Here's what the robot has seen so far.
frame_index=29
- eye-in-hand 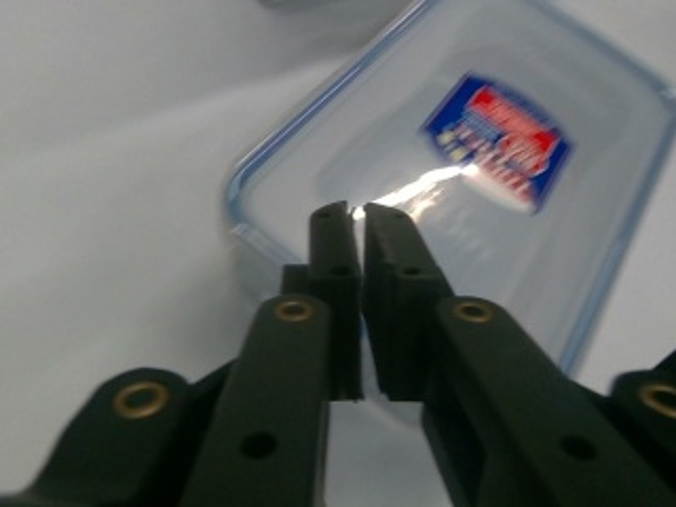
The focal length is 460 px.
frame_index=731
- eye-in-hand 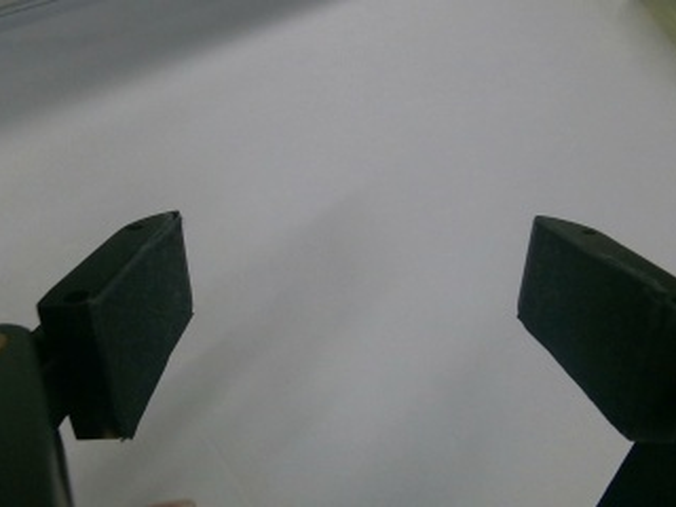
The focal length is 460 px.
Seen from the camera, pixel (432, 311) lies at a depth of 0.173 m.
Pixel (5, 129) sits 0.154 m from the camera.
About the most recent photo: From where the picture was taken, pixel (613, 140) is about 0.246 m away.
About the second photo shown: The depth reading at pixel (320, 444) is 0.142 m.
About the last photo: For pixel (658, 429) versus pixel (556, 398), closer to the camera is pixel (658, 429).
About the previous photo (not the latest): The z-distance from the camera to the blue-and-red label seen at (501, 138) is 0.170 m.
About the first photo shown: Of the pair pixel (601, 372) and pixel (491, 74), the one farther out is pixel (601, 372).
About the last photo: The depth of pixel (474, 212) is 0.199 m.
